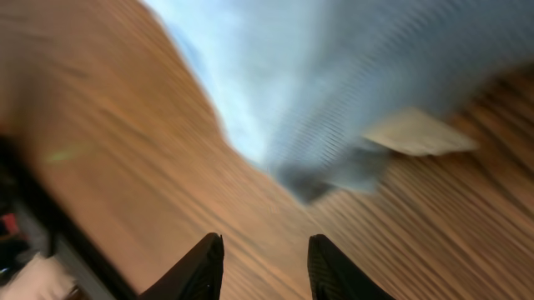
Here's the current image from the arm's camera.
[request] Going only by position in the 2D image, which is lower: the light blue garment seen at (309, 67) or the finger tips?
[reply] the finger tips
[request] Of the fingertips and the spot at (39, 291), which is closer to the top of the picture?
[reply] the fingertips
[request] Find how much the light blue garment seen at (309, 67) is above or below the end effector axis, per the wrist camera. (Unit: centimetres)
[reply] up by 5.4
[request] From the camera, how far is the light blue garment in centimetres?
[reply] 11.9
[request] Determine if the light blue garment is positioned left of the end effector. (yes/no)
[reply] no
